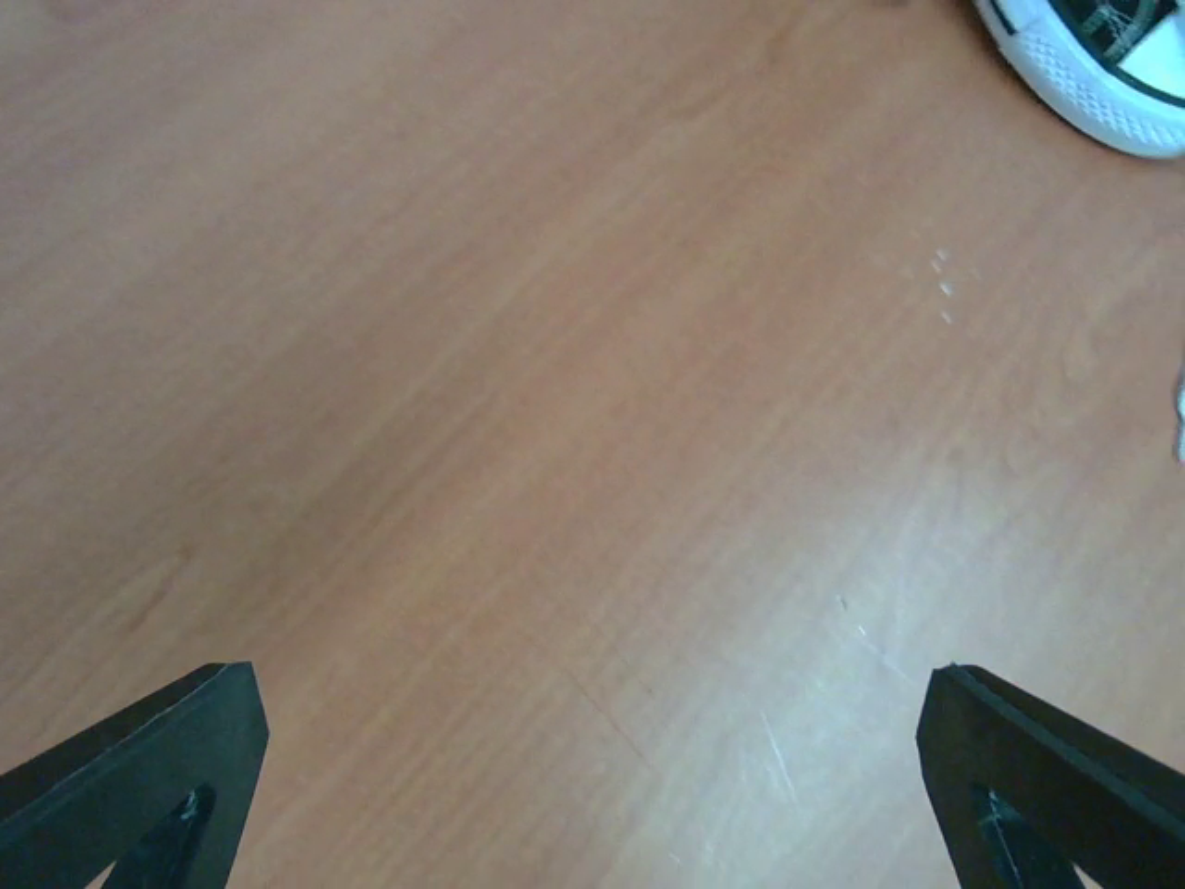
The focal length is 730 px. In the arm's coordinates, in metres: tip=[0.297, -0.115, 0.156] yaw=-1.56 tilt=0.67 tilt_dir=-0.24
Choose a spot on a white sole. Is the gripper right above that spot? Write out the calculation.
White sole: pixel (1141, 125)
Going straight down, the gripper lands at: (506, 646)
Offset right in the picture: about 0.270 m
Offset up in the picture: about 0.217 m
Picture right, in the arm's axes = (cos(yaw), sin(yaw)) = (cos(-1.56), sin(-1.56)) = (0.011, -1.000)
Picture up, in the arm's axes = (-sin(yaw), cos(yaw)) = (1.000, 0.011)
Move = offset right * picture right + offset up * picture up = 0.270 * (0.011, -1.000) + 0.217 * (1.000, 0.011) = (0.220, -0.268) m
Goal = tip + move = (0.297, -0.115) + (0.220, -0.268) = (0.517, -0.383) m
Distance to move = sqrt(0.220^2 + (-0.268)^2) = 0.347 m
Lined up (within 0.02 m)? 0.347 >= 0.02, so no
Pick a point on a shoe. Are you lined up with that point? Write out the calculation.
Shoe: pixel (1104, 60)
Going straight down, the gripper lands at: (506, 646)
Offset right in the picture: about 0.252 m
Offset up in the picture: about 0.242 m
Picture right, in the arm's axes = (cos(yaw), sin(yaw)) = (cos(-1.56), sin(-1.56)) = (0.011, -1.000)
Picture up, in the arm's axes = (-sin(yaw), cos(yaw)) = (1.000, 0.011)
Move = offset right * picture right + offset up * picture up = 0.252 * (0.011, -1.000) + 0.242 * (1.000, 0.011) = (0.245, -0.249) m
Goal = tip + move = (0.297, -0.115) + (0.245, -0.249) = (0.542, -0.364) m
Distance to move = sqrt(0.245^2 + (-0.249)^2) = 0.349 m
Lined up (within 0.02 m)? 0.349 >= 0.02, so no
